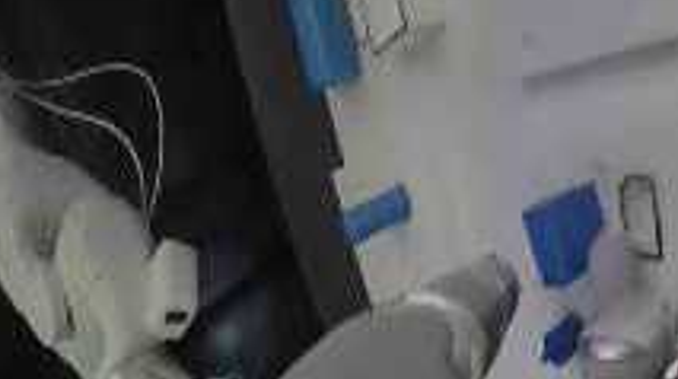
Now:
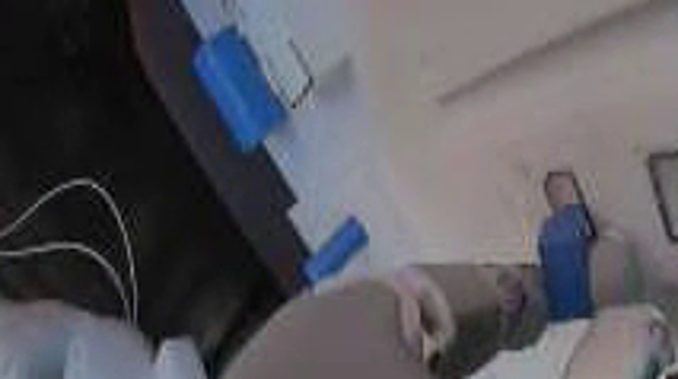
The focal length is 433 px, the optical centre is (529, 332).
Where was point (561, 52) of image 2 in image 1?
[668, 59]
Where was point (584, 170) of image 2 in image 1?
[665, 180]
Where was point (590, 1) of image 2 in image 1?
out of view
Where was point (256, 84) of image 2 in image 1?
[340, 25]
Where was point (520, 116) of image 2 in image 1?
[611, 113]
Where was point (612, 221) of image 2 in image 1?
out of view
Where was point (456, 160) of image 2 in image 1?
[530, 148]
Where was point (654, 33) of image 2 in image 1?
out of view
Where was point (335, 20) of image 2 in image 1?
out of view
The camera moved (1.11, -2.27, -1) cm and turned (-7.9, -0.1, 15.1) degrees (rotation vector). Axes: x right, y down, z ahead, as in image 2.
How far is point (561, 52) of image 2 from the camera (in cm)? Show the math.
Match in image 1: (668, 59)
Lens distortion: too large to triangulate
Depth ≈ 10.9 cm
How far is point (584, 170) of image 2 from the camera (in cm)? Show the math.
Match in image 1: (665, 180)
Lens distortion: too large to triangulate
Depth ≈ 12.2 cm
